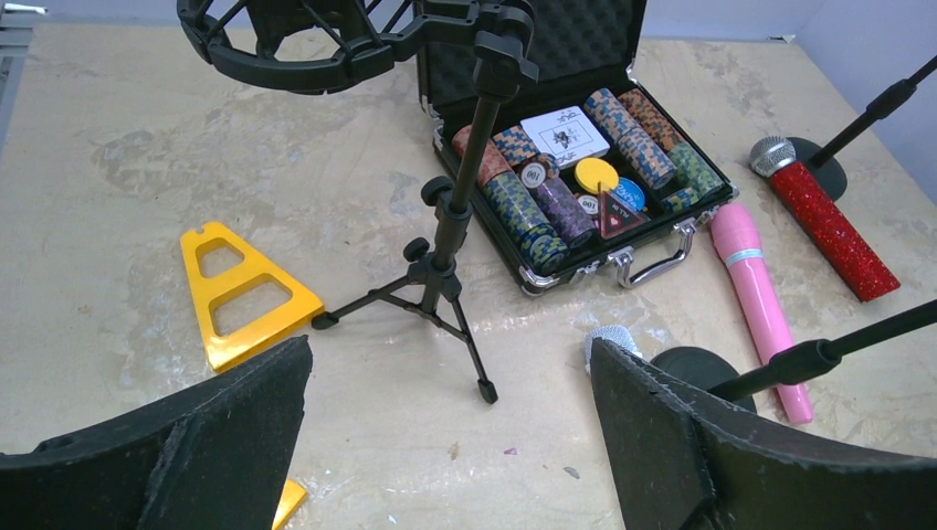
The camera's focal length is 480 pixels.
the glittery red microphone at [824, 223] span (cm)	22.6
